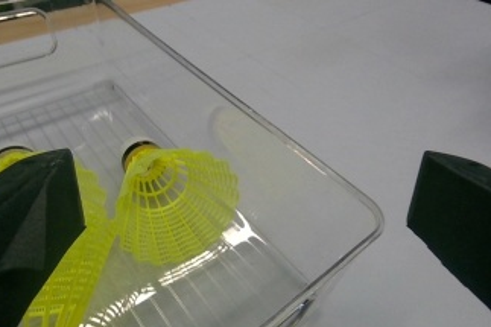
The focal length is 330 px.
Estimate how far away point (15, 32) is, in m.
0.340
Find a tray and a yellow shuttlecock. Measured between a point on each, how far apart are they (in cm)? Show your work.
Tray: at (204, 311), depth: about 16.5 cm
Yellow shuttlecock: at (178, 193), depth: about 20.5 cm
Gap in the image plane: about 6.0 cm
Depth gap = 20.5 - 16.5 = 4.0 cm
Total distance = sqrt(gap in the image plane^2 + depth gap^2) = sqrt(6.0^2 + 4.0^2) = 7.2 cm
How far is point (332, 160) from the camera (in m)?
0.245
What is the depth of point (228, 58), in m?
0.333
